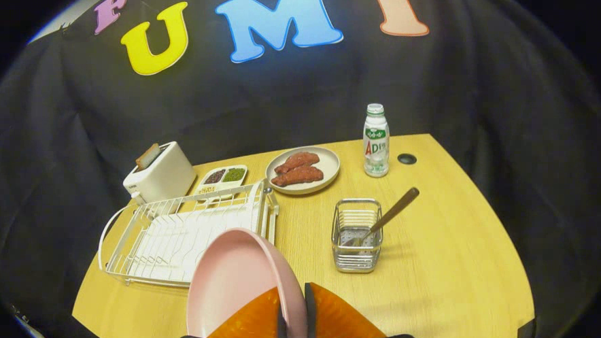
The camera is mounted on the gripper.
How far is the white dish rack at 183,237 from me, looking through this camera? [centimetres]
about 45.8 cm

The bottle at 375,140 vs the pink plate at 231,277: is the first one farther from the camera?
yes

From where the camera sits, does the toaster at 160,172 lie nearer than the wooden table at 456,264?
no

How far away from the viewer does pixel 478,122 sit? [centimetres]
about 63.3 cm

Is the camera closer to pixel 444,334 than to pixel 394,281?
yes

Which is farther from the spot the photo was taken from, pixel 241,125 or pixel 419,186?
pixel 241,125

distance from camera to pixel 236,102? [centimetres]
about 68.9 cm

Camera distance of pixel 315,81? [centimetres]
about 64.0 cm

